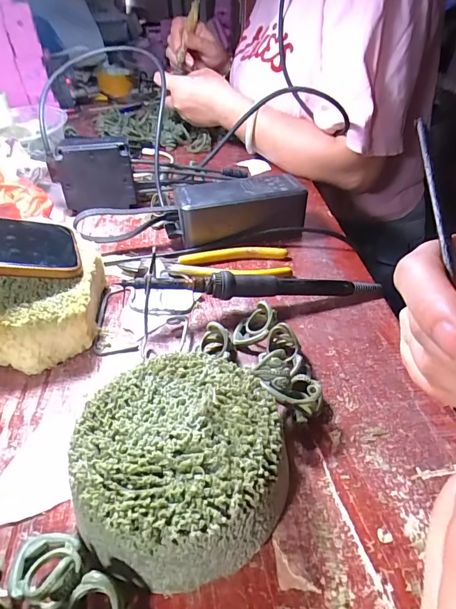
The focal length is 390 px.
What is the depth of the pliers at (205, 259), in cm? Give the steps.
Opposite edges: (119, 267), (291, 267)
Actual size across the line of sight ≈ 16.1 cm
Apparent size = 291 - 119 = 172 px
Depth = focal length · actual size / apparent size = 390 · 16.1 / 172 = 36.5 cm
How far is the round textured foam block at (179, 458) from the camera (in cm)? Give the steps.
Opposite edges: (176, 352), (175, 594)
Actual size across the line of sight ≈ 12.1 cm
Apparent size = √((176 - 175)² + (594 - 352)²) = 242 px
Depth = focal length · actual size / apparent size = 390 · 12.1 / 242 = 19.5 cm
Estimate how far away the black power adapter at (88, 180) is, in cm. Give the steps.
Opposite edges: (50, 174), (132, 174)
Actual size across the line of sight ≈ 9.3 cm
Apparent size = 132 - 50 = 82 px
Depth = focal length · actual size / apparent size = 390 · 9.3 / 82 = 44.2 cm
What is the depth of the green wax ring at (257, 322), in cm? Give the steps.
Opposite edges: (273, 309), (236, 348)
Actual size across the line of sight ≈ 4.0 cm
Apparent size = √((273 - 236)² + (348 - 309)²) = 54 px
Depth = focal length · actual size / apparent size = 390 · 4.0 / 54 = 28.9 cm
